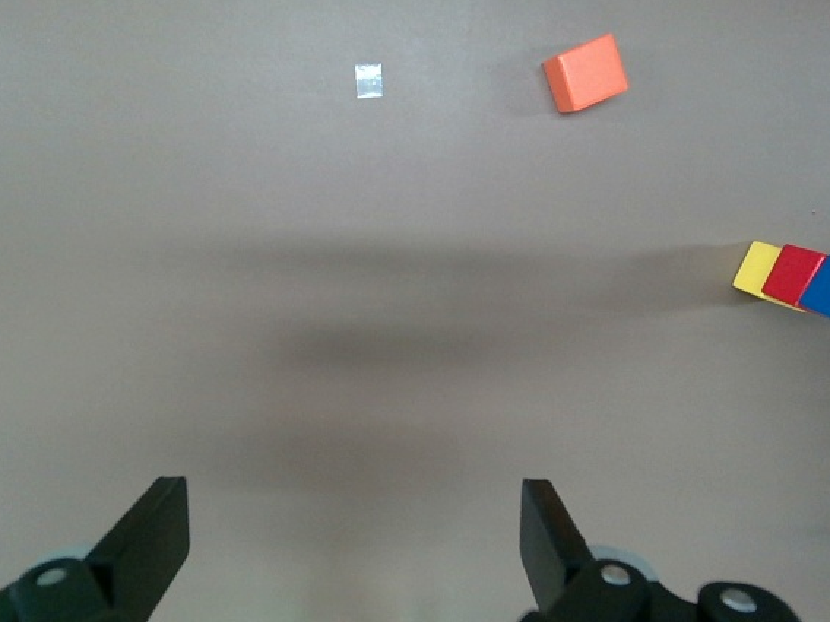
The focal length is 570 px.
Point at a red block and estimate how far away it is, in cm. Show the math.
Location: (798, 265)
Opposite edges: (779, 300), (805, 249)
Apparent size = sqrt((805 - 779)^2 + (300 - 249)^2) = 57 px
Physical size: about 4.9 cm
Depth = focal length * physical size / apparent size = 570 * 4.9 / 57 = 49.0 cm
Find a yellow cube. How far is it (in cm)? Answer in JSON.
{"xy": [759, 263], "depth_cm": 54.0}
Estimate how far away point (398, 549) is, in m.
0.651
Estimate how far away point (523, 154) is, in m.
0.538
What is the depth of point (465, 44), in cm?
51.3
